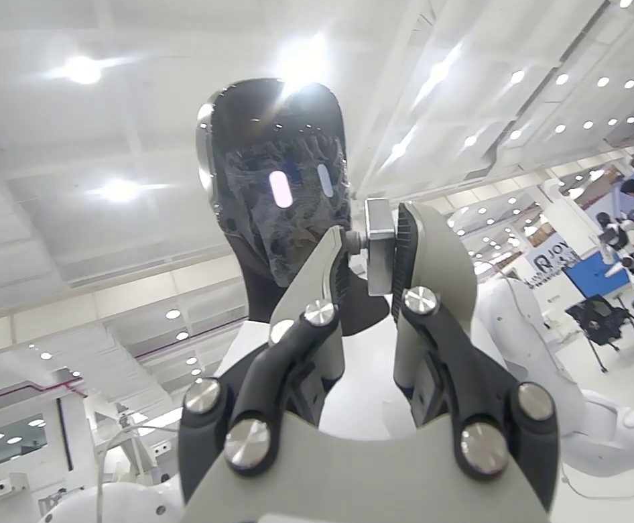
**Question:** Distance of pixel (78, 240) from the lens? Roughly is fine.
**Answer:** 4.4 m.

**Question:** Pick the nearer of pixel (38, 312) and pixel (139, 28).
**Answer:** Pixel (139, 28).

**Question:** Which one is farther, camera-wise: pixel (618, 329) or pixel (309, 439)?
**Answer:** Pixel (618, 329).

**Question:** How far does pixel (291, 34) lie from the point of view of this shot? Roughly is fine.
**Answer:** 3.2 m.

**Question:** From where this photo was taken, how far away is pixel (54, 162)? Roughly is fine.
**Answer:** 3.5 m.

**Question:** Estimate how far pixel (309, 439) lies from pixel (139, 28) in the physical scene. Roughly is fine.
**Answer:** 3.8 m.

